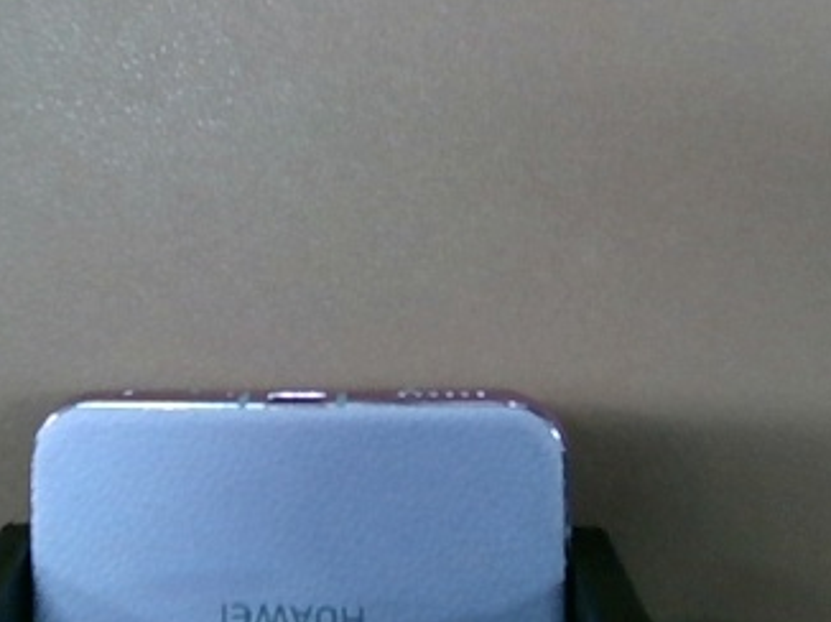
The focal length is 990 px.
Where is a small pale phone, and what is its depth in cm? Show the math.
Location: (302, 590)
Opposite edges: (36, 588), (564, 588)
Size in the image = 564 − 36 = 528 px
Physical size ≈ 6.9 cm
Depth = focal length × physical size / size in the image = 990 × 6.9 / 528 = 12.9 cm
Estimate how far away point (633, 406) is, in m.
0.154
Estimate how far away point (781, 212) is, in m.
0.157
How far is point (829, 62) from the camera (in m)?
0.159
